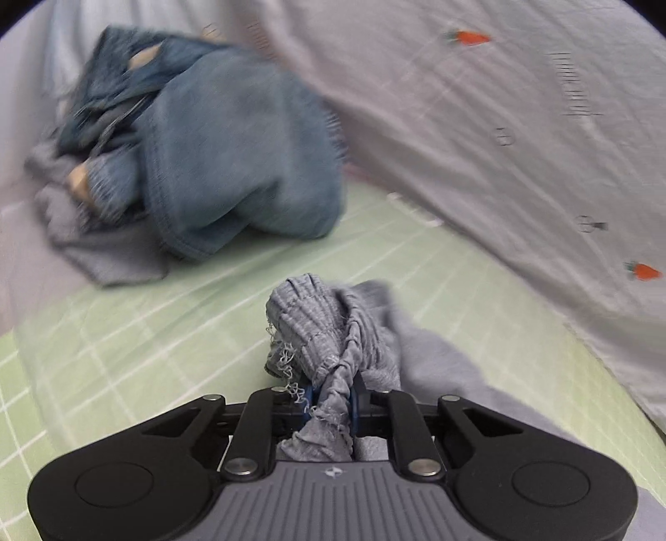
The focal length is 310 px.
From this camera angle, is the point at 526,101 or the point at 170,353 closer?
the point at 170,353

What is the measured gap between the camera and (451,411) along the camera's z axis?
0.083 metres

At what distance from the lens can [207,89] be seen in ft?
0.687

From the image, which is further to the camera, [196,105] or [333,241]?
[333,241]

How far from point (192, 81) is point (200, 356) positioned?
24.1 centimetres

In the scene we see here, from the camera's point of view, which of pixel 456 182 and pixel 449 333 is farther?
pixel 456 182

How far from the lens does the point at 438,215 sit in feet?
1.574

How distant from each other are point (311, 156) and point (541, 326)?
385 millimetres

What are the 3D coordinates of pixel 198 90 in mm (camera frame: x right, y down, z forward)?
(-117, -185, 207)

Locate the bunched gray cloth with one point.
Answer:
[329, 329]

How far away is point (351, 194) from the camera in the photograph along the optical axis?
449 millimetres

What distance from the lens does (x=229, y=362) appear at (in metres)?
0.211

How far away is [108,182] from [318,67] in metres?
0.373

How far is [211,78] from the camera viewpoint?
0.692 ft

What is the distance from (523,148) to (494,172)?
0.064 m

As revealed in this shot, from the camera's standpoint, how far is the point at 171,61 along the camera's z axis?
0.243m

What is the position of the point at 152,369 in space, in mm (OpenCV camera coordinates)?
(-125, 47, 186)

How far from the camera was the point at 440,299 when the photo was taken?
1.105ft
